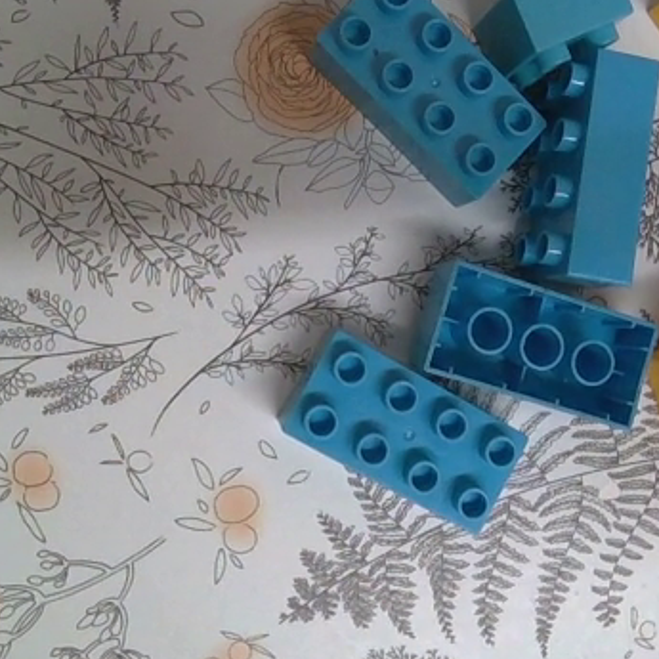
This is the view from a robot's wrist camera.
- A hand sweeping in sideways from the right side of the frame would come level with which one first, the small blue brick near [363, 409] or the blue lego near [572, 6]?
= the blue lego
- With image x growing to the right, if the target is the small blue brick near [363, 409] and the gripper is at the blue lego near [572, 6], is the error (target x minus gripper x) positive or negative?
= negative
